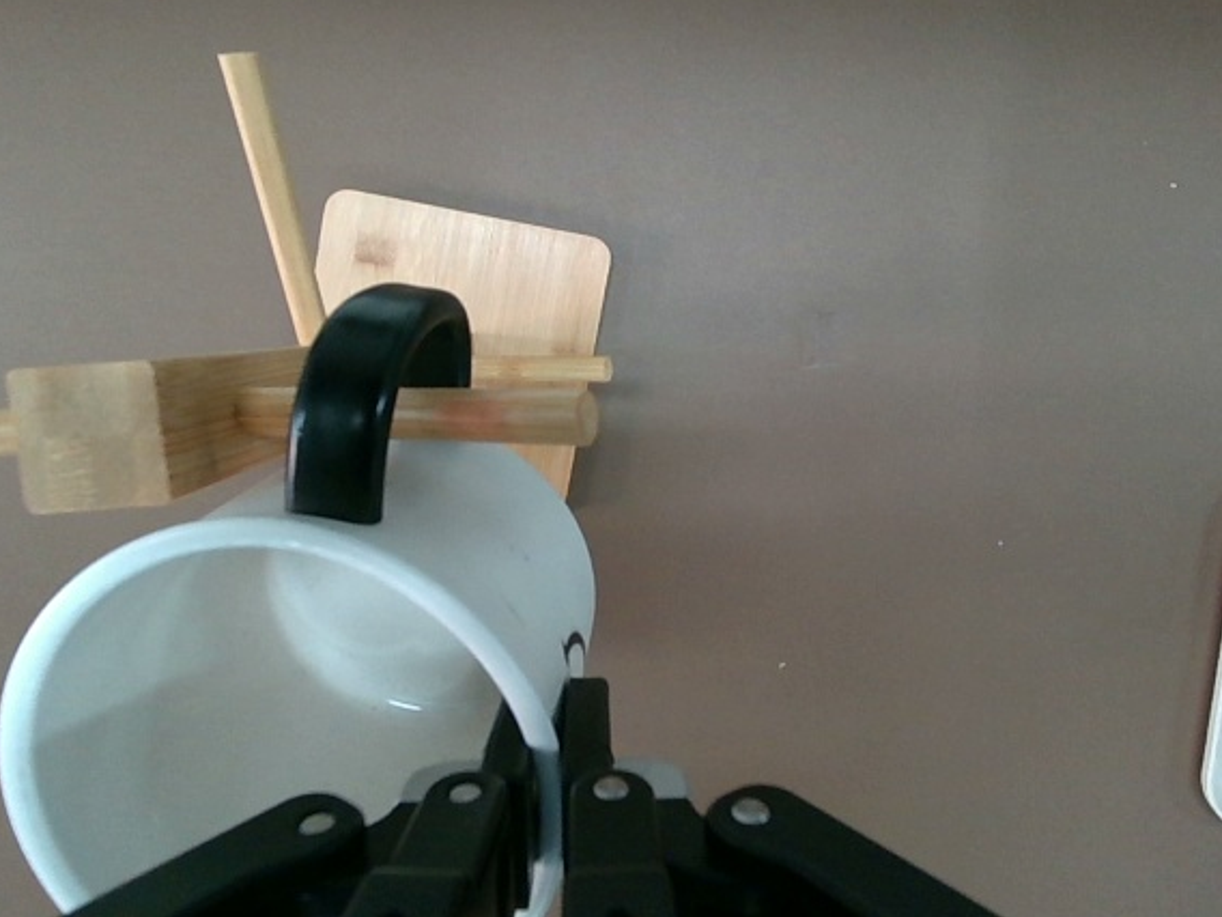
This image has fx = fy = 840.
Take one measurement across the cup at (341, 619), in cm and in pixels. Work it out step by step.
Physical size ≈ 9.8 cm
Edge pixels: (40, 617), (591, 622)
Size in the image = √((591 - 40)² + (622 - 617)²) = 551 px
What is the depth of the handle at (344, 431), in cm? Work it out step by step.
Physical size ≈ 4.9 cm
Edge pixels: (294, 510), (438, 288)
Size in the image = √((438 - 294)² + (510 - 288)²) = 265 px
Distance from the camera = focal length · physical size / size in the image = 840 · 4.9 / 265 = 15.5 cm
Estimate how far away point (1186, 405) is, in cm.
48.0
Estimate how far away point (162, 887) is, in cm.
9.6
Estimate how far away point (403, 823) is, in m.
0.117
